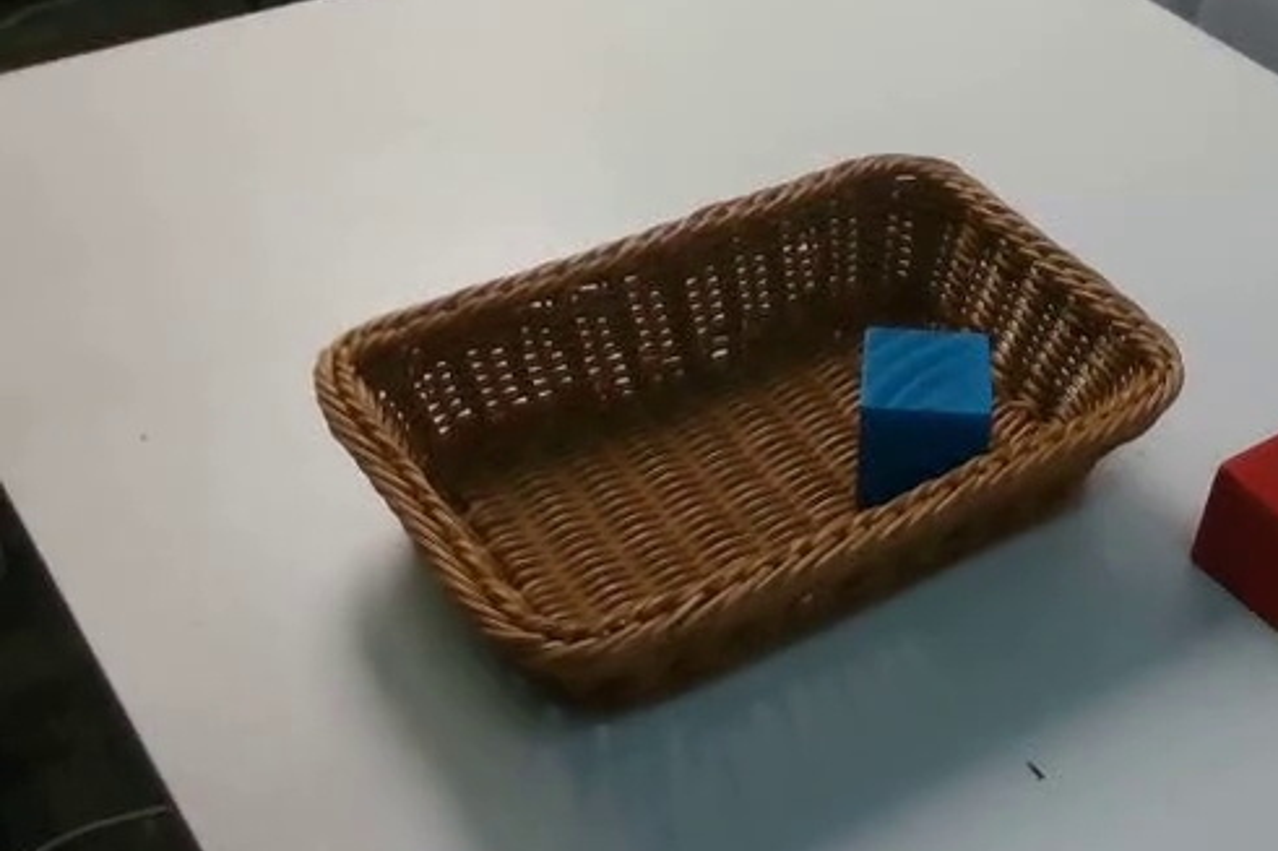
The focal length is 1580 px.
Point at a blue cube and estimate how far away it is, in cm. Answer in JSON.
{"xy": [927, 381], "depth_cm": 60.2}
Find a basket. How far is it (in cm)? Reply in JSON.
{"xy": [605, 433], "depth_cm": 65.8}
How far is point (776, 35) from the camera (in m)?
0.920
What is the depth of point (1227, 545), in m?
0.616
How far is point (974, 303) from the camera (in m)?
0.700
